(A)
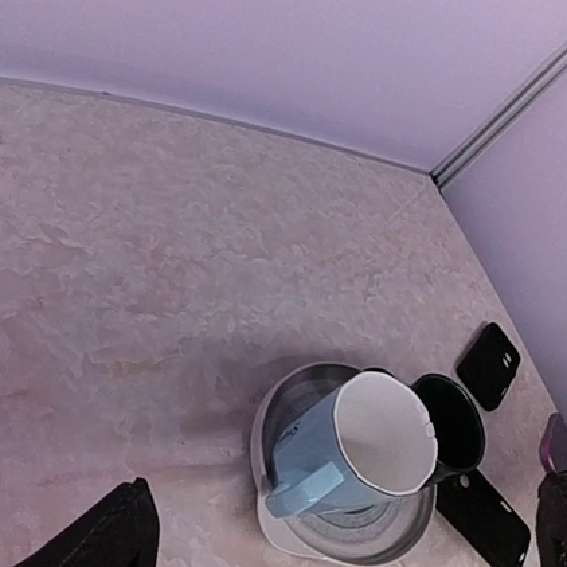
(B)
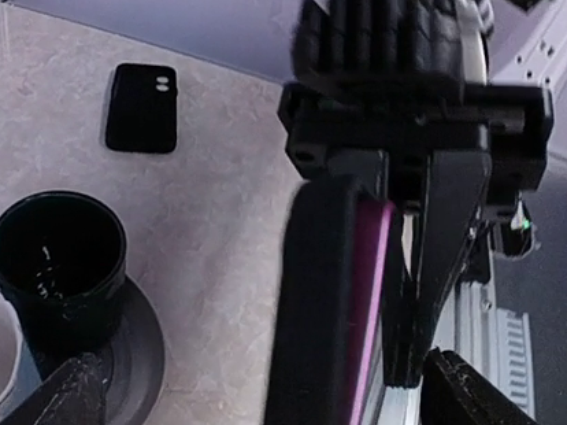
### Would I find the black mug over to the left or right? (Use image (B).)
Left.

